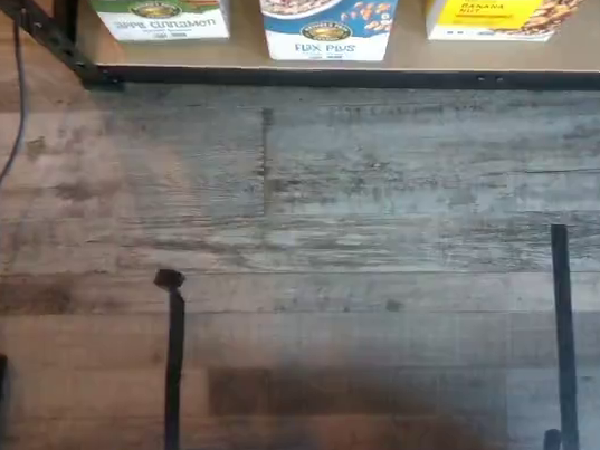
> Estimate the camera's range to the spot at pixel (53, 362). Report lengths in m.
0.811
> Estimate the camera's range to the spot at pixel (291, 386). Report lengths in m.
0.795
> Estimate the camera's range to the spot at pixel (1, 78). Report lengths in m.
0.843
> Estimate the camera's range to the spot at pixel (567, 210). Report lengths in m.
0.799
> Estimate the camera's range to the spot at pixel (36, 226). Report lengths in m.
0.825
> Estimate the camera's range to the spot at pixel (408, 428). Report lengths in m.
0.784
